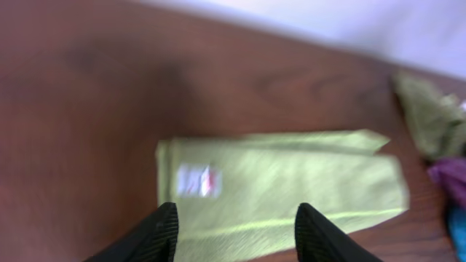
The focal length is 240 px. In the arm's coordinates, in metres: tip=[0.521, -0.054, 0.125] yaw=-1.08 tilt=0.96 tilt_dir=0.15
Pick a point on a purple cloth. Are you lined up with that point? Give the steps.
Purple cloth: pixel (447, 171)
Going straight down, the gripper lands at: (166, 227)
Offset right in the picture ≈ 0.424 m
Offset up in the picture ≈ 0.091 m
Picture right, in the arm's axes = (cos(yaw), sin(yaw)) = (cos(-1.08), sin(-1.08)) = (0.471, -0.882)
Picture up, in the arm's axes = (-sin(yaw), cos(yaw)) = (0.882, 0.471)
Move = offset right * picture right + offset up * picture up = 0.424 * (0.471, -0.882) + 0.091 * (0.882, 0.471) = (0.280, -0.331) m
Target = tip + move = (0.521, -0.054) + (0.280, -0.331) = (0.801, -0.385) m
Length of the move = sqrt(0.280^2 + (-0.331)^2) = 0.434 m
Lined up (within 0.02 m)? 0.434 >= 0.02, so no
